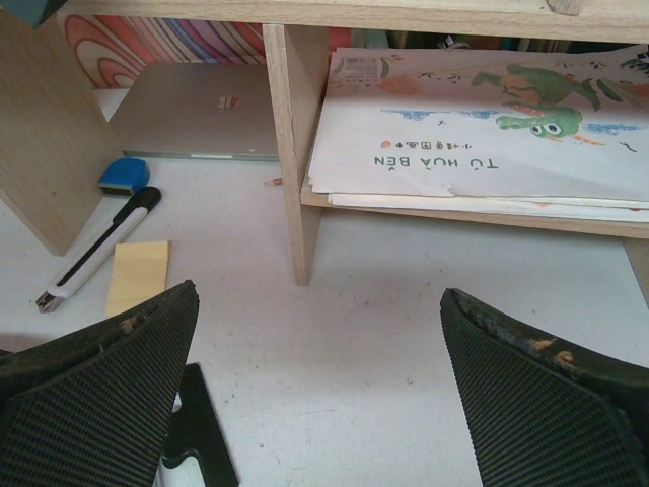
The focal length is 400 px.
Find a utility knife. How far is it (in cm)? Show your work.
Location: (96, 249)
Opposite edges: (40, 310), (157, 188)
Size in the image = √((157 − 40)² + (310 − 188)²) = 169 px
True size ≈ 16.6 cm
Distance = focal length × true size / size in the image = 400 × 16.6 / 169 = 39.3 cm
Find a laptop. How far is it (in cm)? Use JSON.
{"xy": [193, 111], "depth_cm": 53.4}
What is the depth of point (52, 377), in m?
0.07
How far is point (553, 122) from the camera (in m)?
0.30
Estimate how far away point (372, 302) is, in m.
0.37
